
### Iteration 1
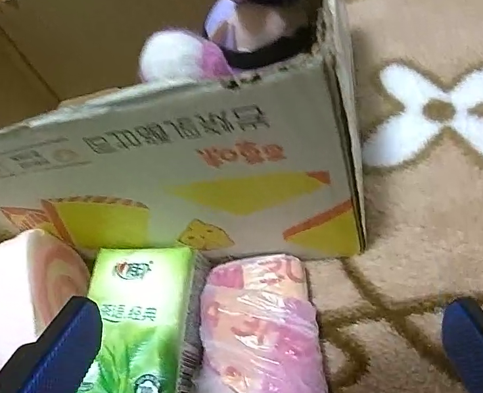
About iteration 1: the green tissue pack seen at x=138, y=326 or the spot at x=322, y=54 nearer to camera the spot at x=322, y=54
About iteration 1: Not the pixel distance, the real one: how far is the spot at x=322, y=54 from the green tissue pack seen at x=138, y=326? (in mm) 125mm

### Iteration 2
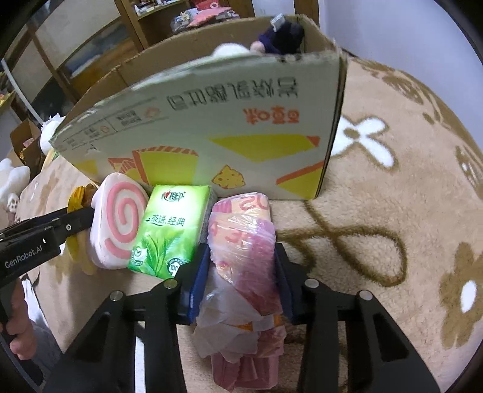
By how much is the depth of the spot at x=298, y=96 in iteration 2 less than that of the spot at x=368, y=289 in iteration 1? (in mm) 96mm
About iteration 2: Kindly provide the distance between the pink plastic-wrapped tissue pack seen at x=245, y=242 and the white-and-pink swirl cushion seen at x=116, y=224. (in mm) 99mm
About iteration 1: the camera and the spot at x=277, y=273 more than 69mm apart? yes
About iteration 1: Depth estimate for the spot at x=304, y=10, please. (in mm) 184mm
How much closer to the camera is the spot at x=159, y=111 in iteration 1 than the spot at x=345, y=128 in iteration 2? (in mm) 58mm
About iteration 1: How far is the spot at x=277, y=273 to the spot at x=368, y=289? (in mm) 38mm
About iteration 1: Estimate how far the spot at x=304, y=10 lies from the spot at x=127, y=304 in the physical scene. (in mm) 159mm
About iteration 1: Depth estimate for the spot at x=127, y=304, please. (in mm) 162mm
